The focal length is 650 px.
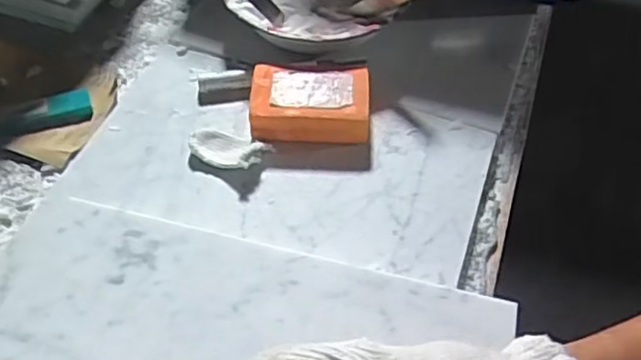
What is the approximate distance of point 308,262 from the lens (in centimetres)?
41.3

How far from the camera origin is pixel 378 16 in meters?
0.543

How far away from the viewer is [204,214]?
47.4cm

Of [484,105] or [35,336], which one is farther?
[484,105]

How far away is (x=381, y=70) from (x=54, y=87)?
292 mm

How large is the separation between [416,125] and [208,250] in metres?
0.207

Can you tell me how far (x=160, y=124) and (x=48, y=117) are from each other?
0.096 meters

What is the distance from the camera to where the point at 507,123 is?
548mm

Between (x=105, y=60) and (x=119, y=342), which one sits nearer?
(x=119, y=342)

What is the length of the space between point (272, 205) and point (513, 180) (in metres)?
0.195

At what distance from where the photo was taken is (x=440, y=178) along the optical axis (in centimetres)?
49.5

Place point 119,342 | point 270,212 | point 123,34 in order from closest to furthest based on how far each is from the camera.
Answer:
point 119,342 → point 270,212 → point 123,34

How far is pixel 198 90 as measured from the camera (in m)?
0.538

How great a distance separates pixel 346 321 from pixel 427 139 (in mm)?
184

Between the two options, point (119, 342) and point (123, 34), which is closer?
point (119, 342)

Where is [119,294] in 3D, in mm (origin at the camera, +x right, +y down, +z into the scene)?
(-124, 71, 396)

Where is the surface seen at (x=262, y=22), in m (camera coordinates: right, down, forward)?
(-0.047, -0.129, 0.530)

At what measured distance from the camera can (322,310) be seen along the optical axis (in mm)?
394

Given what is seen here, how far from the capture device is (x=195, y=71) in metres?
0.566

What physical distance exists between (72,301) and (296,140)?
206 mm

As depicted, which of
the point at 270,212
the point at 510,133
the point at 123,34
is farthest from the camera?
the point at 123,34

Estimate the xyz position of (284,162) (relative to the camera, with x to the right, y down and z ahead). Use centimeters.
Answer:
(-2.8, -1.3, 50.2)

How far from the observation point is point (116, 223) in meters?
0.429
